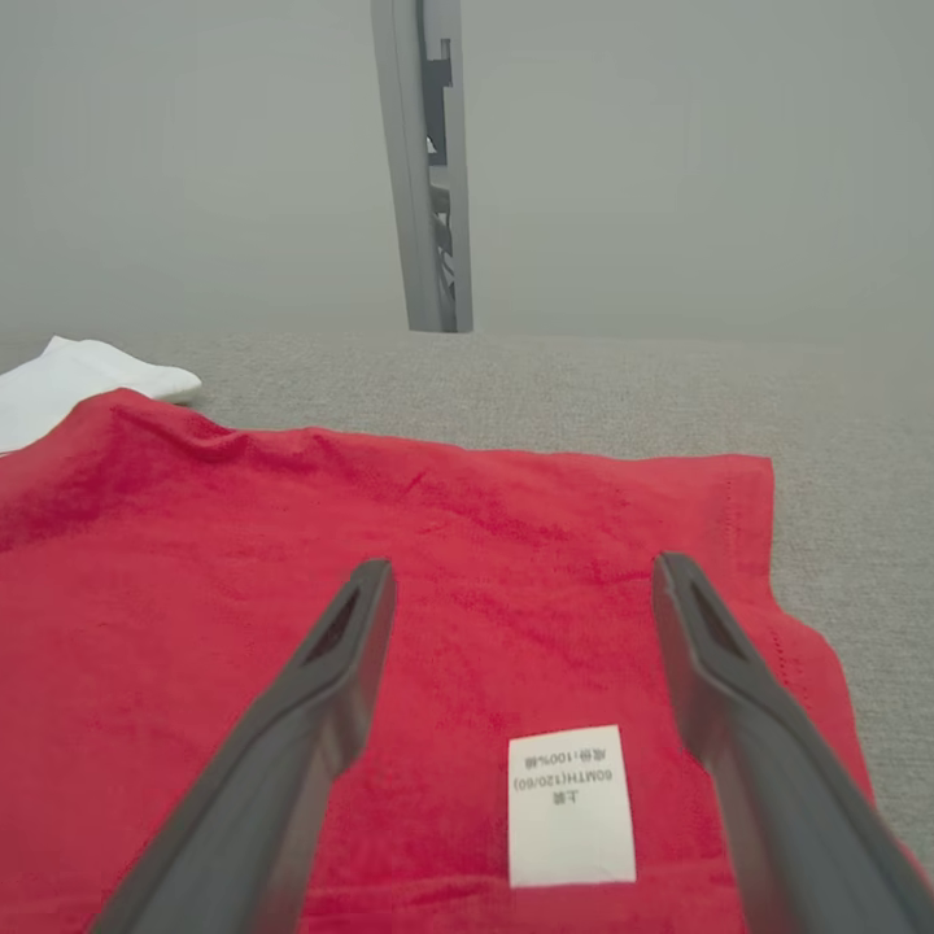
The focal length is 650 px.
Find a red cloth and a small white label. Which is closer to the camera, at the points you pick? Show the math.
Red cloth: at (9, 649), depth ≈ 18.8 cm
Small white label: at (571, 804), depth ≈ 13.7 cm
Depths: 13.7 < 18.8
Closer to the camera: small white label
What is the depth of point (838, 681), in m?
0.174
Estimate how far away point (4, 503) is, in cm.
21.8
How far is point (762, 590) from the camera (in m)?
0.208
